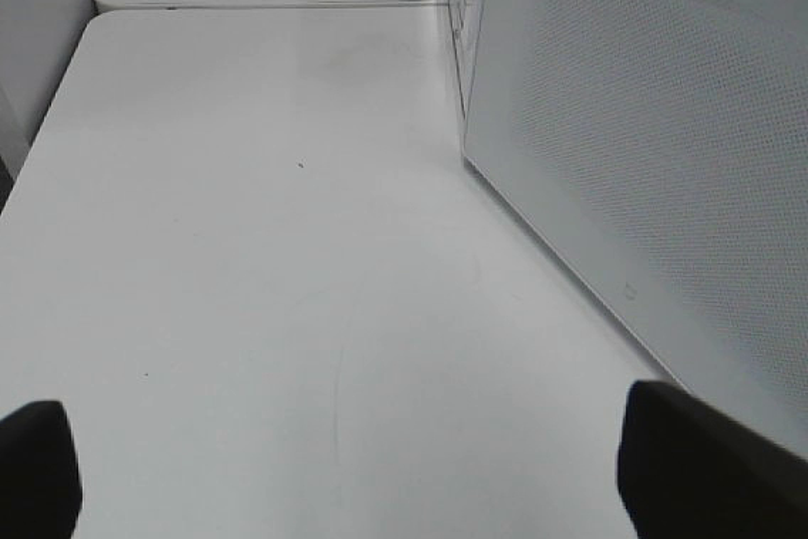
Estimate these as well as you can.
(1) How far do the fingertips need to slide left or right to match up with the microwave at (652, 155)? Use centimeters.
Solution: Right by 15.7 centimeters.
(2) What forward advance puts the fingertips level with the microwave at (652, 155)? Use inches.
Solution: 10.2 inches.
